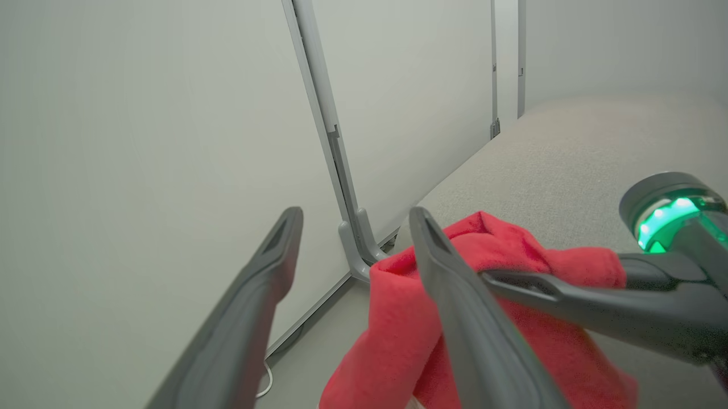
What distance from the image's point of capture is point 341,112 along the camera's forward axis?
727 millimetres

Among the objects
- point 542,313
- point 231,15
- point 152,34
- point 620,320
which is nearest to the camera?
point 620,320

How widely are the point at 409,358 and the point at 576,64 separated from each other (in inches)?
58.45

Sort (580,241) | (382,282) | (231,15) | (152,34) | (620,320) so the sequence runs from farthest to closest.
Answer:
(231,15) → (152,34) → (580,241) → (382,282) → (620,320)

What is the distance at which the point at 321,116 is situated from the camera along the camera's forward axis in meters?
0.686

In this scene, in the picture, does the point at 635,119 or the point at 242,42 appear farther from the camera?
the point at 635,119

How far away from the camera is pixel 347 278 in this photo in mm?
857

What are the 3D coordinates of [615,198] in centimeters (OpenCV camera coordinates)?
(38.7, 0.5, 41.5)

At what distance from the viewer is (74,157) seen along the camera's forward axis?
37.2cm

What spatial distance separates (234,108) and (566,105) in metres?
0.982

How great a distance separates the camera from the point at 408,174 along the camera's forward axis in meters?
1.004

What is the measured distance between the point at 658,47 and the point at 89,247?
1673mm

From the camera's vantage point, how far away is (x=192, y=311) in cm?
52.3

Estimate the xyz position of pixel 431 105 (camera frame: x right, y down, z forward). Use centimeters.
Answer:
(25.4, -33.7, 104.0)

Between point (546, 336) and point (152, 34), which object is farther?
point (152, 34)

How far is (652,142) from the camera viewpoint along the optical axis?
0.538 metres

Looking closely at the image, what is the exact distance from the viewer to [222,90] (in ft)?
1.663

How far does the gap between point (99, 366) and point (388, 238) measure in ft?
2.518

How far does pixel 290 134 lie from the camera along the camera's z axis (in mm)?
628

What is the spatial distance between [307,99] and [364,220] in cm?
39.4

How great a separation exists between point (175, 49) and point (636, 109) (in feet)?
3.542

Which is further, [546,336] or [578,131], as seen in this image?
[578,131]

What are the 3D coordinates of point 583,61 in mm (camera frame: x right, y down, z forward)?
(915, -563, 1122)
